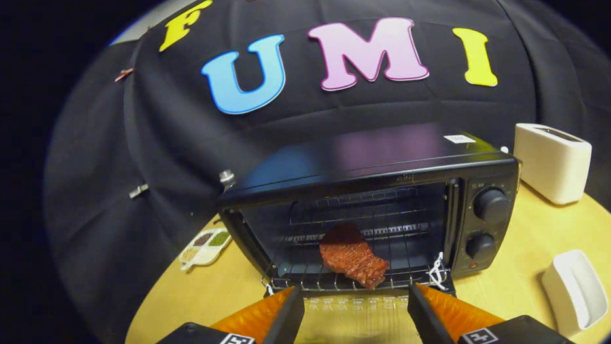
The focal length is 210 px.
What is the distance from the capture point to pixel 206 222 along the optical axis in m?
0.843

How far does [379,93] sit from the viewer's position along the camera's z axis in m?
0.628

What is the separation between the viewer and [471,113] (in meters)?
0.569

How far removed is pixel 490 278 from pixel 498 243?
2.88 inches

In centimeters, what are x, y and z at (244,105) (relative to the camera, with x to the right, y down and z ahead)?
(-22.3, -27.1, 71.1)

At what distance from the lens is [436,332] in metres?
0.057

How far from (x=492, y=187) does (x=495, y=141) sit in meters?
0.717

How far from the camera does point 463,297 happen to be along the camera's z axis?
16.1cm

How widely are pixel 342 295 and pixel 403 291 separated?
0.084 m

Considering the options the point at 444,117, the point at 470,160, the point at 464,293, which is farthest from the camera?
the point at 444,117

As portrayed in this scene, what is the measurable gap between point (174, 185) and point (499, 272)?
1020 millimetres

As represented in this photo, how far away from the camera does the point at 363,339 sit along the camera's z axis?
0.161 m

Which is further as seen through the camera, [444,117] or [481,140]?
[444,117]

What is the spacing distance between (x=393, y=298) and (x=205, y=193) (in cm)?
80.0

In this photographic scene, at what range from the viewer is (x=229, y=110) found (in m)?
0.721

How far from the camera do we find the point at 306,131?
0.713 meters

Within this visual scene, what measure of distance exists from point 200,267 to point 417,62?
0.911 metres

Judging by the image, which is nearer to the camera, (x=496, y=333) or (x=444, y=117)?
(x=496, y=333)

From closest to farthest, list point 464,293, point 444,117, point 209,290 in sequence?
point 464,293, point 209,290, point 444,117

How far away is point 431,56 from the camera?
0.538 metres

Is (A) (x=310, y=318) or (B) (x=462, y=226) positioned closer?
(B) (x=462, y=226)

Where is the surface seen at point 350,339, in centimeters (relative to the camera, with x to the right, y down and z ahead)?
(3.9, 21.3, 16.5)

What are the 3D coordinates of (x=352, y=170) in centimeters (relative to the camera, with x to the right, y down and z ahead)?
(4.3, -0.3, 19.5)
